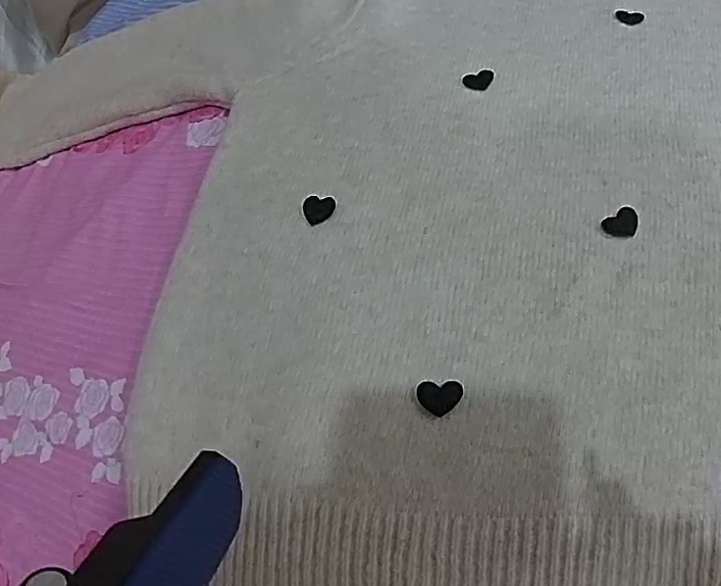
The point at [28, 396] or the point at [544, 250]: which one is nearer the camera?
point at [544, 250]
How far is the bed at pixel [2, 262] from me, looking through this camera? Answer in millimeters.
409
Which one's further back, the point at [260, 182] or the point at [399, 253]?
point at [260, 182]
Less than 110mm from the camera: is that where the point at [351, 580] is? Return a boolean.
False
what is distance between the point at [632, 31] and the cream sweater at pixel [583, 262]
Answer in millimeters.
185
Which is farther from the spot the photo was taken from, the point at [632, 31] or the cream sweater at pixel [583, 262]?
point at [632, 31]
